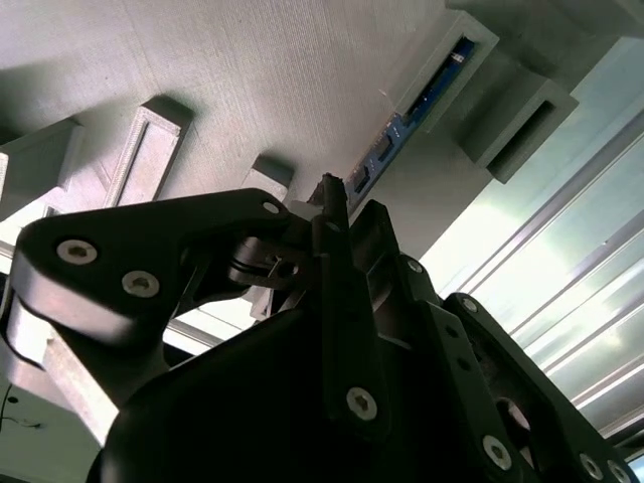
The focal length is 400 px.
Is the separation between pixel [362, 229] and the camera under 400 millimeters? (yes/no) Yes
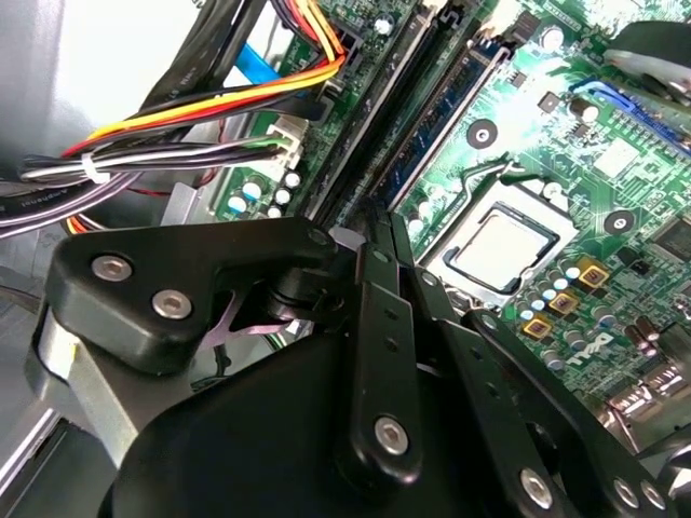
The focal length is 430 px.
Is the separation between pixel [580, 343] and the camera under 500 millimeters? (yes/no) Yes
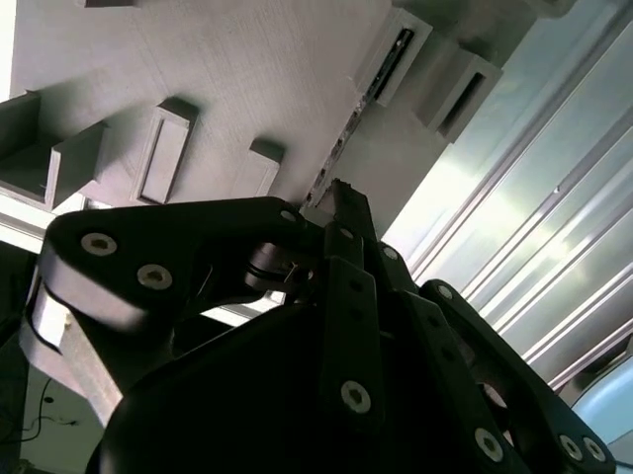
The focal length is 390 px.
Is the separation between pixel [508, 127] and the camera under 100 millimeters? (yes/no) No
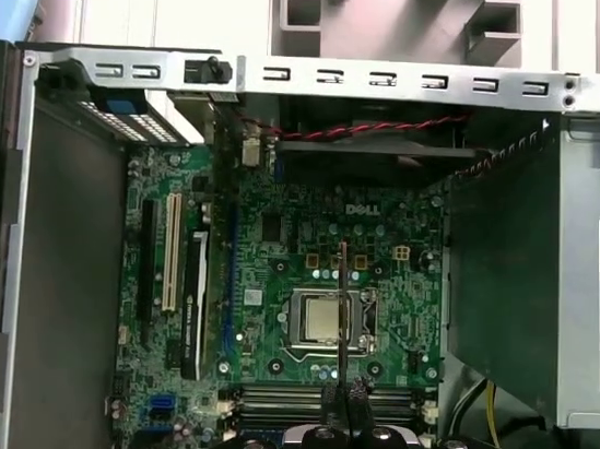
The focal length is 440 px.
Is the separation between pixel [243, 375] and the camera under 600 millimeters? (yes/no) Yes
